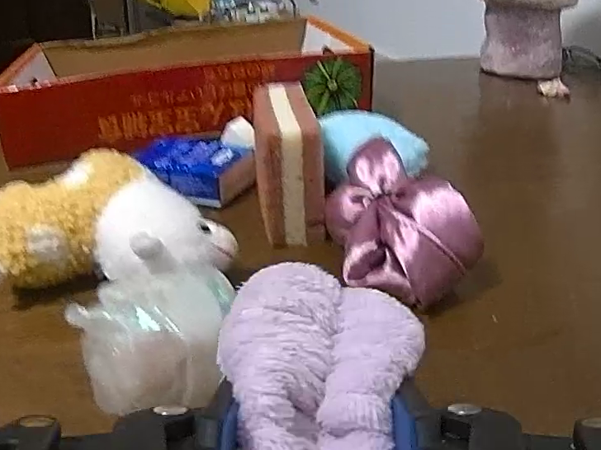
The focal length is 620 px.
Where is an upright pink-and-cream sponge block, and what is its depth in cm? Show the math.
Pixel: (291, 165)
Endpoints: (256, 167), (322, 163)
Apparent span = sqrt((322 - 256)^2 + (167 - 163)^2) = 66 px
Physical span ≈ 3.7 cm
Depth = focal length * physical span / apparent span = 620 * 3.7 / 66 = 34.8 cm
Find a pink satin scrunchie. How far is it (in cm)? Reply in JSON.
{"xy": [406, 239], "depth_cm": 28.5}
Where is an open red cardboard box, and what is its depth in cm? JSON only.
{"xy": [175, 86], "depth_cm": 48.5}
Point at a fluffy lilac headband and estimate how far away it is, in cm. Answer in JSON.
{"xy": [324, 367], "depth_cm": 13.9}
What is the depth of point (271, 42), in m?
0.710
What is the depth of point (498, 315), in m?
0.292
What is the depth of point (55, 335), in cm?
27.9
